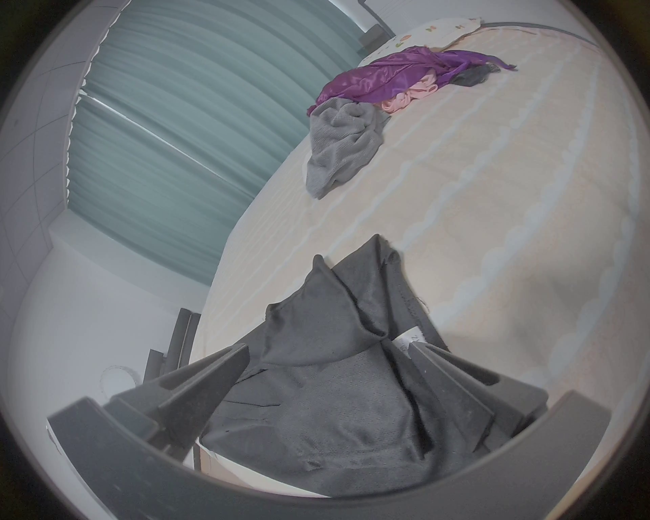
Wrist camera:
Prompt: Is it the surface at (216,224) or the surface at (386,277) that's closer to the camera?
Response: The surface at (386,277)

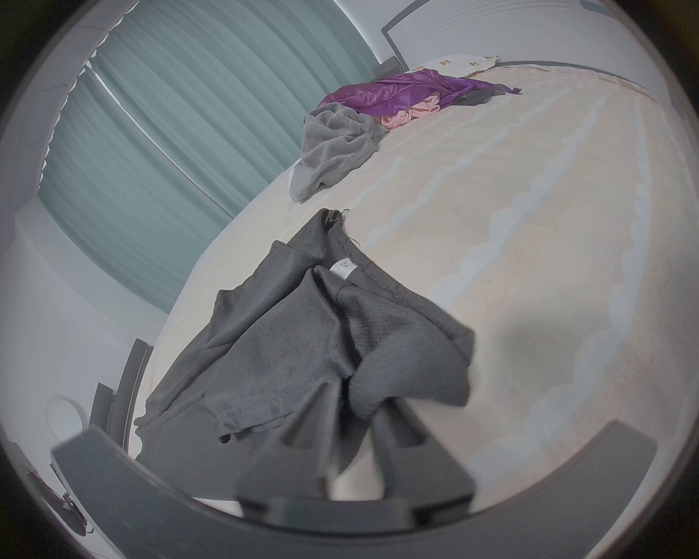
Prompt: Is it the surface at (285,143) or the surface at (493,300) that's closer to the camera?
Response: The surface at (493,300)

